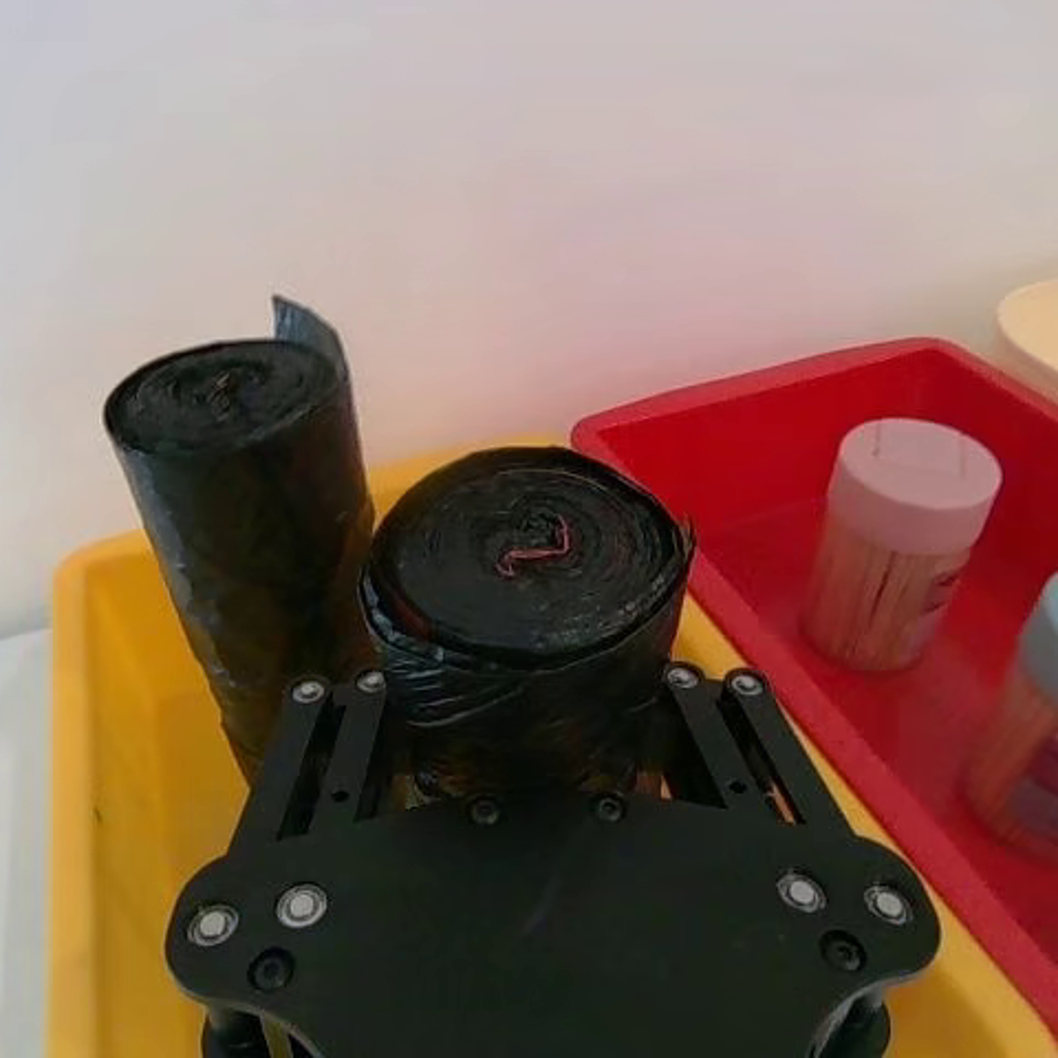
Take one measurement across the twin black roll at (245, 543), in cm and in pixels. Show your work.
Actual size ≈ 5.0 cm
Opposite edges: (164, 575), (371, 496)
Apparent size = √((371 - 164)² + (575 - 496)²) = 222 px
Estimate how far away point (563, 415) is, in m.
0.425
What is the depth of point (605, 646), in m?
0.126
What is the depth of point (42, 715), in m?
0.357
